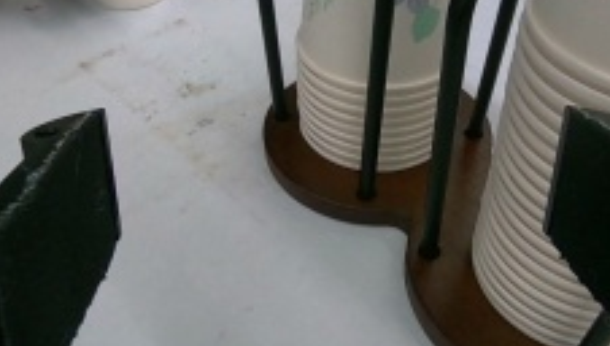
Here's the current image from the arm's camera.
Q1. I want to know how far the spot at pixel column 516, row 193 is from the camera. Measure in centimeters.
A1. 17.6 cm

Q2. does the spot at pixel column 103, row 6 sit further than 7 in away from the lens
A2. yes

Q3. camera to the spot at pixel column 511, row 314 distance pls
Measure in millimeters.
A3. 201 mm

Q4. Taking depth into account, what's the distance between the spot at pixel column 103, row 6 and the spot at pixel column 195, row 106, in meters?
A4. 0.138 m

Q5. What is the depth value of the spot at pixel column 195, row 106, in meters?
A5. 0.315 m

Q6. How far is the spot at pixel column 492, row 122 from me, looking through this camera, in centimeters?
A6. 30.0 cm

